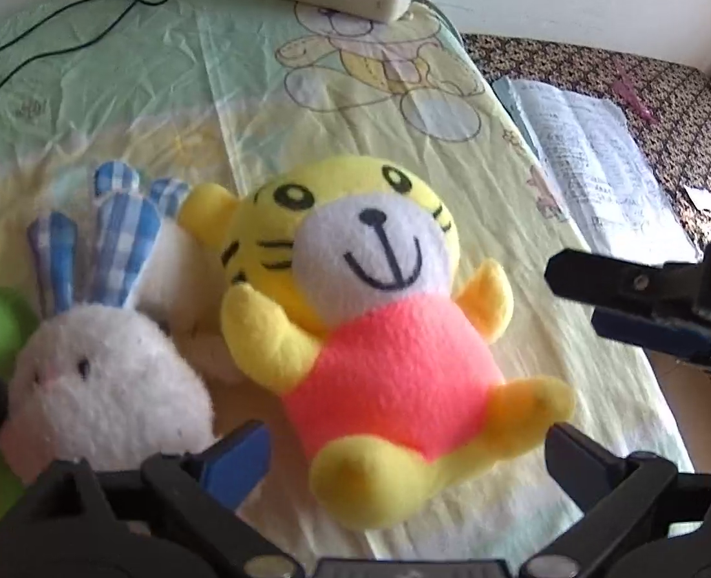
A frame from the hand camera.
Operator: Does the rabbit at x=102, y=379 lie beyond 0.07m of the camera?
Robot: Yes.
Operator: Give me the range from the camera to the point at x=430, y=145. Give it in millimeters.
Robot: Approximately 342mm.
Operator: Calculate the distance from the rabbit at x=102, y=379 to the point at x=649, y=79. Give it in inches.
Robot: Approximately 38.1in.
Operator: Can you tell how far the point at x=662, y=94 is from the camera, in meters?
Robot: Approximately 0.719m.
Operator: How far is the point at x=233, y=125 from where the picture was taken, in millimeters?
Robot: Approximately 321mm.
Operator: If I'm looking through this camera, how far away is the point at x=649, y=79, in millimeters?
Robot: Approximately 730mm.
